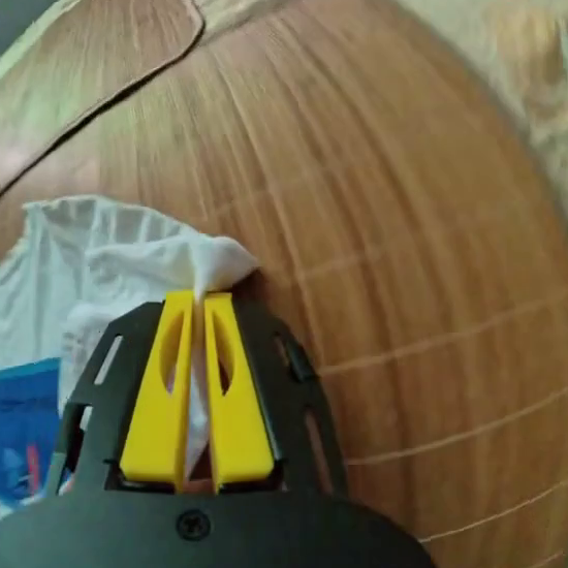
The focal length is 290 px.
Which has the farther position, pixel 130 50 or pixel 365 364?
pixel 130 50

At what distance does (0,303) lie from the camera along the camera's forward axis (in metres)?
0.228

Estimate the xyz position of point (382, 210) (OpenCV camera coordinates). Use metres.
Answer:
(0.060, -0.044, 0.171)

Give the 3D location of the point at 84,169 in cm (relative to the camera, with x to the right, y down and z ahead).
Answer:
(-19.7, -12.5, 23.5)

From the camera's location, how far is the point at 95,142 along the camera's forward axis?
240 millimetres

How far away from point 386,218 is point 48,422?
0.320 metres

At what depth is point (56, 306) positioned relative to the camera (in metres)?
0.207

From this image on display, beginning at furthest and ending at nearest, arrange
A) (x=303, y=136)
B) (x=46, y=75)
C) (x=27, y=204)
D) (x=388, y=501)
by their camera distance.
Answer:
(x=46, y=75), (x=27, y=204), (x=303, y=136), (x=388, y=501)

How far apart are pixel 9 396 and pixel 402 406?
1.199 feet

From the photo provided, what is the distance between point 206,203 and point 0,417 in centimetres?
33.7

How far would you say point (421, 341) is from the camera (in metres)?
0.154

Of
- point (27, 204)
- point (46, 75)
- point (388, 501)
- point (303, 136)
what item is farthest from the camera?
point (46, 75)

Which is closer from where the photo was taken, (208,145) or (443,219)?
(443,219)

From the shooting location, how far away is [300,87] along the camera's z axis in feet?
0.653

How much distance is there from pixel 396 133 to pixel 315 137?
0.055 meters

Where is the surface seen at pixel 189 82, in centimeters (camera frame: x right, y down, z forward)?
(-7.6, -19.3, 22.7)

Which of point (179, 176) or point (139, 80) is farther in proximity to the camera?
point (139, 80)

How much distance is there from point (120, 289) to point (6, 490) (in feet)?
1.009

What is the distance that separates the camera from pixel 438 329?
153 millimetres

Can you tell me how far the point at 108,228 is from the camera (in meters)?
0.203

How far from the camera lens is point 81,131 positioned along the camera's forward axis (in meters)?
0.251

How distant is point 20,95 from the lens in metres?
0.338

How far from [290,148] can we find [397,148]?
7.1 centimetres
